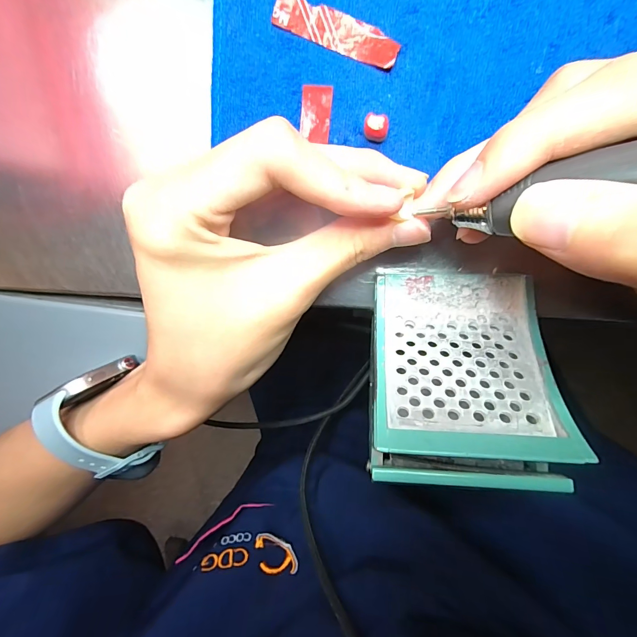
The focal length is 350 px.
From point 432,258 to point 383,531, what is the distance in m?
0.168

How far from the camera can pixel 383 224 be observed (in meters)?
0.131

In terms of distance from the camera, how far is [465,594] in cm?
17.0

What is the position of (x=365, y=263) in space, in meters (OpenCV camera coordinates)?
(0.025, -0.028, 0.182)

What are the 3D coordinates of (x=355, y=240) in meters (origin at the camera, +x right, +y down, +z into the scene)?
(0.014, -0.030, 0.133)

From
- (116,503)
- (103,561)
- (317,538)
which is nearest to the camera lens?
(317,538)

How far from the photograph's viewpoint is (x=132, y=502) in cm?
123.9

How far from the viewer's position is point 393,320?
0.562 feet

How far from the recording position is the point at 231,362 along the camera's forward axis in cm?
13.9

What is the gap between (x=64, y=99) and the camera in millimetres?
235

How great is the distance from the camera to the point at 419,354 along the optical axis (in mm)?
159

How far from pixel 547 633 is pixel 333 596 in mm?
100

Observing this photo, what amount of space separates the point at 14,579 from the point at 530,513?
29.5 cm

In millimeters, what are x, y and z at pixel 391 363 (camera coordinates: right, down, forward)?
(33, 20, 157)

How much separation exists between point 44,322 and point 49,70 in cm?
19.9

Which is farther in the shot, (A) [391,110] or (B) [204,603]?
(B) [204,603]

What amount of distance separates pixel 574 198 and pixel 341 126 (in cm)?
11.7

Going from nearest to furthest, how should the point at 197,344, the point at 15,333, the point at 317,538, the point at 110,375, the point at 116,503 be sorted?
the point at 197,344 < the point at 110,375 < the point at 317,538 < the point at 15,333 < the point at 116,503

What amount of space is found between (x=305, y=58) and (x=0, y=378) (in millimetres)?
320

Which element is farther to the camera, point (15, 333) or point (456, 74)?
point (15, 333)

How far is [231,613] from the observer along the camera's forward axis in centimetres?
19.6

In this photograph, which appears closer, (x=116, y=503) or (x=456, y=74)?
(x=456, y=74)

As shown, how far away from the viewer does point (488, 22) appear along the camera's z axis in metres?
0.149
